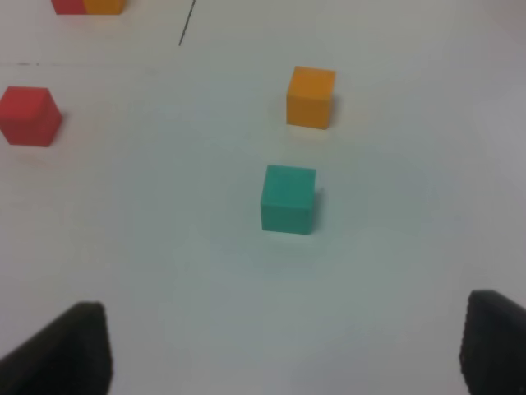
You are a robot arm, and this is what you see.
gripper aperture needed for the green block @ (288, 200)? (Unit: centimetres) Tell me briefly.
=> The green block @ (288, 200) measures 4.1 cm across.
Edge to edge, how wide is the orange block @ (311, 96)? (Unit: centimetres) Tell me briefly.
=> The breadth of the orange block @ (311, 96) is about 4.2 cm.
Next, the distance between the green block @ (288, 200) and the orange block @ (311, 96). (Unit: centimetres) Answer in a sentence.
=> The estimated distance from the orange block @ (311, 96) to the green block @ (288, 200) is 12.0 cm.
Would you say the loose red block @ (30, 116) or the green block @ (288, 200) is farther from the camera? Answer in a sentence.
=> Depth comparison of the loose red block @ (30, 116) and the green block @ (288, 200): the farther is the loose red block.
